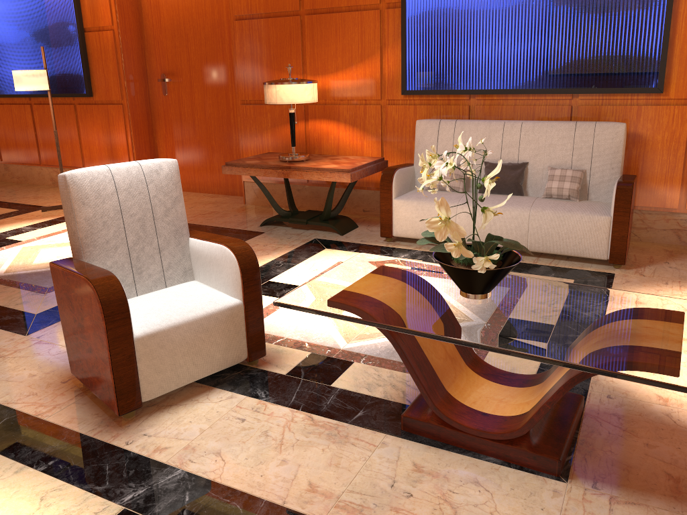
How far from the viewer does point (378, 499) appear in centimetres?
194

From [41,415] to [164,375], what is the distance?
1.78 feet

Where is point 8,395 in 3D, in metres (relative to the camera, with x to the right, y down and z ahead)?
(-1.49, 0.72, 2.64)

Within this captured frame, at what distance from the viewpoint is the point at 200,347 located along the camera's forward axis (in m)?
2.57

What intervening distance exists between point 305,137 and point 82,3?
314 cm

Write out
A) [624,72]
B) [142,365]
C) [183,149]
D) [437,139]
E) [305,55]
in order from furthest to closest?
[183,149], [305,55], [437,139], [624,72], [142,365]

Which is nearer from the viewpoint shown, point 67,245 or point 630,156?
point 630,156

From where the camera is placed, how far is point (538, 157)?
14.7 feet

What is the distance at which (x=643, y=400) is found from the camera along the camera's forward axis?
246 cm

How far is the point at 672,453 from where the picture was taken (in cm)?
212

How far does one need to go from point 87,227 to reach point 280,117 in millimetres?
3424

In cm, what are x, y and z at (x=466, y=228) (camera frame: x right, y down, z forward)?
(91, -4, 442)

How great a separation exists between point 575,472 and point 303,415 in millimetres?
1036

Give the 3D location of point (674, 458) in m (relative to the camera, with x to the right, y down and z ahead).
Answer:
(1.17, 0.79, 2.10)

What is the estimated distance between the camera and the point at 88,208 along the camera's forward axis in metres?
2.60

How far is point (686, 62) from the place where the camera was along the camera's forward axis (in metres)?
4.16

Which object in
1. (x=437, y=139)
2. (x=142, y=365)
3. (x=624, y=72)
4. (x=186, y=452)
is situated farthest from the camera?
(x=437, y=139)

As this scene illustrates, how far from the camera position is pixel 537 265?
4.15 meters

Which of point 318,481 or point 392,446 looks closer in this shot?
point 318,481

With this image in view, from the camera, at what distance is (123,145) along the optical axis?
6.88m

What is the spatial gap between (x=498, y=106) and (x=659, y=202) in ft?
4.66

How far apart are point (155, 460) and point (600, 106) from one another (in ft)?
12.9

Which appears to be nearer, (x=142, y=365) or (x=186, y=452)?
(x=186, y=452)
